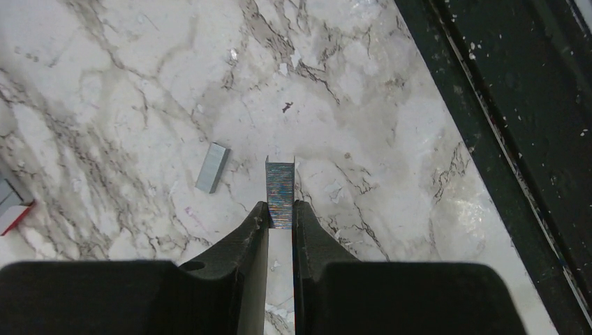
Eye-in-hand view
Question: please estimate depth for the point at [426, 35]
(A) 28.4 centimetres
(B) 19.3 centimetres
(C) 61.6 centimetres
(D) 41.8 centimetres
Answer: B

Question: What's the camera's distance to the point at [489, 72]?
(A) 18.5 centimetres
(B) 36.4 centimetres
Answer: A

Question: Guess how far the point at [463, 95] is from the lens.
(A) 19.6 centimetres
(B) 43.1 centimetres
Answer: A

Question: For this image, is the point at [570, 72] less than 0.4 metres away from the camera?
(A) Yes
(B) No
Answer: A

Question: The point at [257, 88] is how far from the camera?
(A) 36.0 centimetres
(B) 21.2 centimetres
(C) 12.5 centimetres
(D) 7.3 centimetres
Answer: B

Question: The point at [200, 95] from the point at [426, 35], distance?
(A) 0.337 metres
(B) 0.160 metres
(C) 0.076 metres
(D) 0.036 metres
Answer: B

